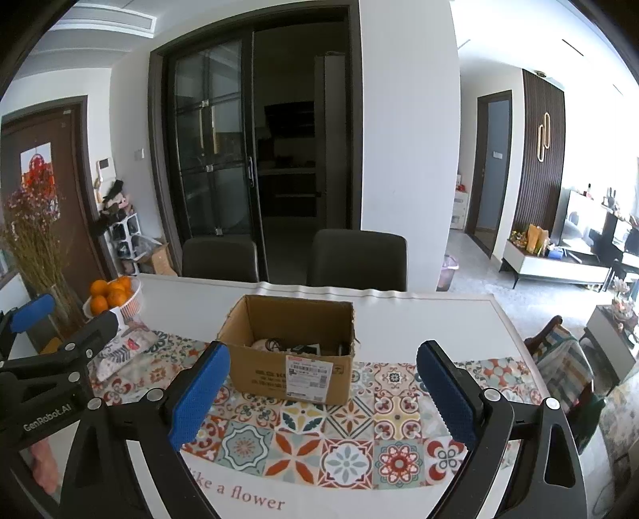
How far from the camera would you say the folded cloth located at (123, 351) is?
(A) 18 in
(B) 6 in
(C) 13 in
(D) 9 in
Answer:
(A) 18 in
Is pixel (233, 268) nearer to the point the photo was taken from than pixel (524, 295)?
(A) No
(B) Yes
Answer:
(B) Yes
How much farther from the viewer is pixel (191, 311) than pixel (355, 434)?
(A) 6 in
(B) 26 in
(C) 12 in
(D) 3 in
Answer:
(C) 12 in
